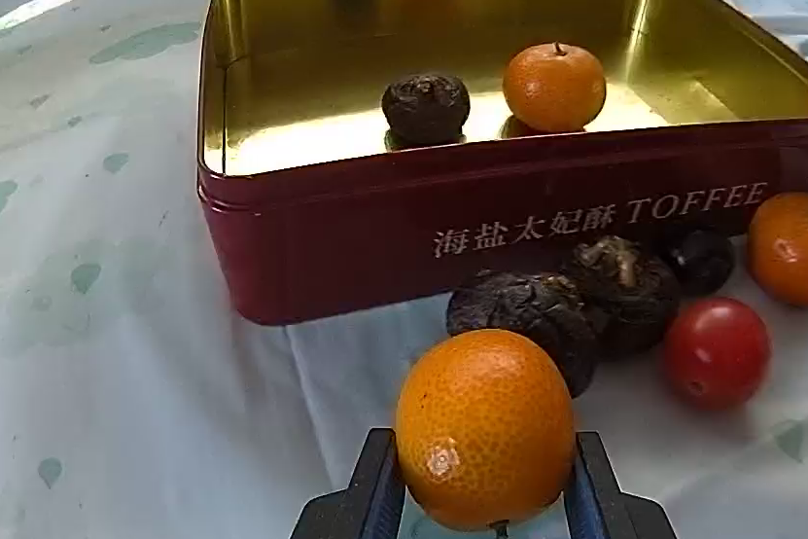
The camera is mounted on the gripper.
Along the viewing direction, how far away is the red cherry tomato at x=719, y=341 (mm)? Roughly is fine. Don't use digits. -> One hundred forty-four millimetres.
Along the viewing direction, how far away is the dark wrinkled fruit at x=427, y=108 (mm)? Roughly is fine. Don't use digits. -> Two hundred fifteen millimetres.
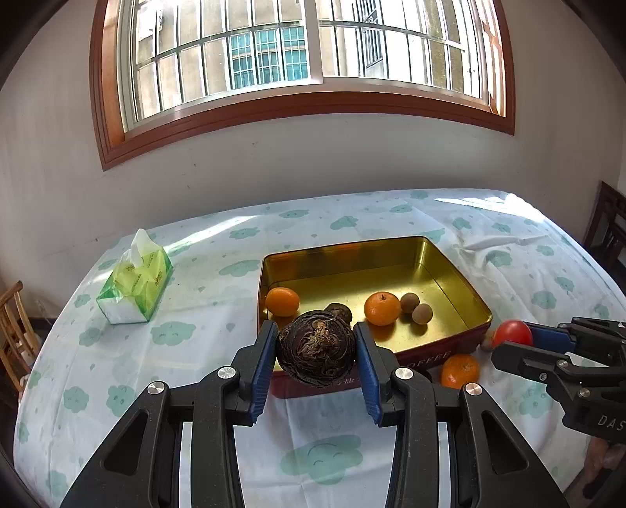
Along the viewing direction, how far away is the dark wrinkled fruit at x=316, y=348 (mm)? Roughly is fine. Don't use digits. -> Ninety-eight millimetres.
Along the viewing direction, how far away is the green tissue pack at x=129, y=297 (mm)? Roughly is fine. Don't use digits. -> Two hundred sixty-two millimetres.
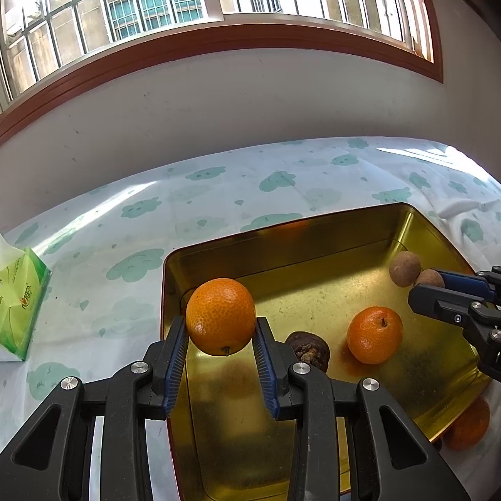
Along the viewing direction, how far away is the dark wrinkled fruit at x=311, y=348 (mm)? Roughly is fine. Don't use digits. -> One hundred thirty-two millimetres.
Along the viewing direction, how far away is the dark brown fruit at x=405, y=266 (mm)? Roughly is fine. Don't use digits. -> One hundred twenty-one millimetres.
